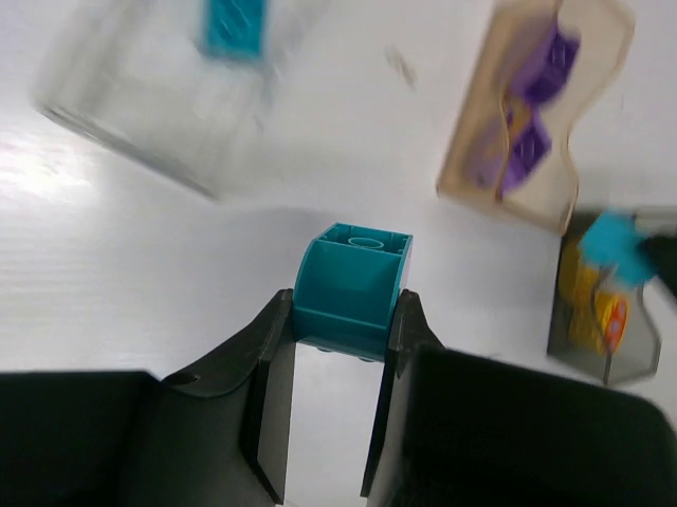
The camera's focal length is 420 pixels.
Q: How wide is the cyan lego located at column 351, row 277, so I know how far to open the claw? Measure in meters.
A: 0.033 meters.
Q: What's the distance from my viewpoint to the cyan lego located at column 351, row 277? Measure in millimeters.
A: 134 millimeters.
